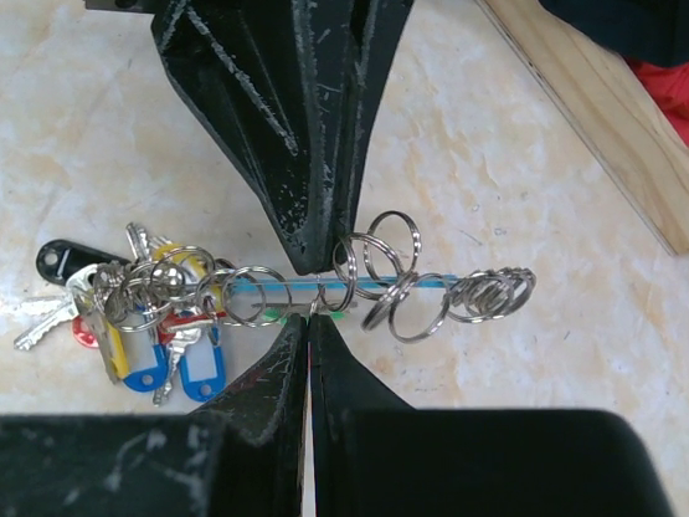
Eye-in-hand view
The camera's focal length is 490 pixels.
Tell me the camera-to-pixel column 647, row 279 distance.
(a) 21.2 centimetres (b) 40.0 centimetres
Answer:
(b) 40.0 centimetres
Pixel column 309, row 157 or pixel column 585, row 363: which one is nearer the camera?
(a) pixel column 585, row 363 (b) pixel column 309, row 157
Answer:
(b) pixel column 309, row 157
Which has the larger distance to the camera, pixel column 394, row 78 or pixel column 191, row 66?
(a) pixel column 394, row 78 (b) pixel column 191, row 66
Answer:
(a) pixel column 394, row 78
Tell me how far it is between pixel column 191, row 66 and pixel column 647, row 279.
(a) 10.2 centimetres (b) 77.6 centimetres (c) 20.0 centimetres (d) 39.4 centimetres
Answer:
(d) 39.4 centimetres
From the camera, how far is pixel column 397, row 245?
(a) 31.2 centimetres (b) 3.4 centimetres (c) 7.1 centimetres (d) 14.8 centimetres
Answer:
(a) 31.2 centimetres
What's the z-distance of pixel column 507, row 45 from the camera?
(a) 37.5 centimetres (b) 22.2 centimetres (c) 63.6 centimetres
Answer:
(a) 37.5 centimetres
